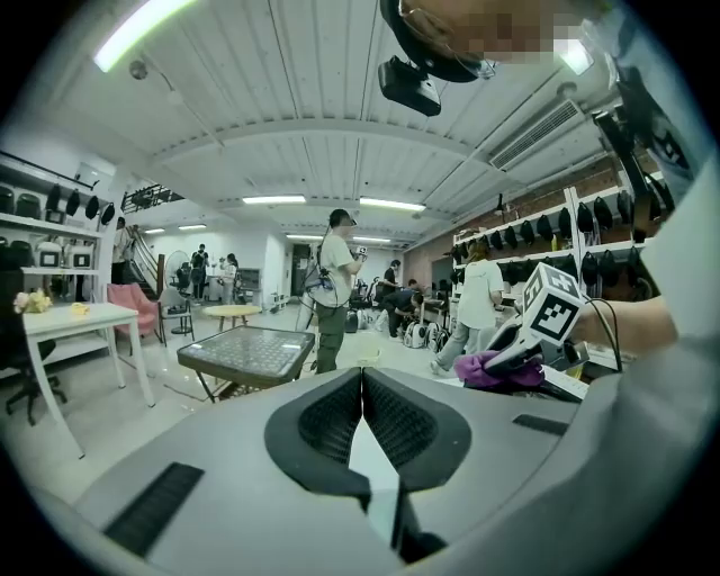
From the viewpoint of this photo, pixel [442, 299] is 3.85 m away.
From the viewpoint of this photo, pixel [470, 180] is 2.39 m away.
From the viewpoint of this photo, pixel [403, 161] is 2.25 m away.
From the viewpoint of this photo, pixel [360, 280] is 5.28 m away.
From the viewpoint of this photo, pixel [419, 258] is 5.39 m away.
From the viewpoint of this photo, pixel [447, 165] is 2.16 m away.
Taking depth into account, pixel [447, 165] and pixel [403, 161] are 0.70 m apart.
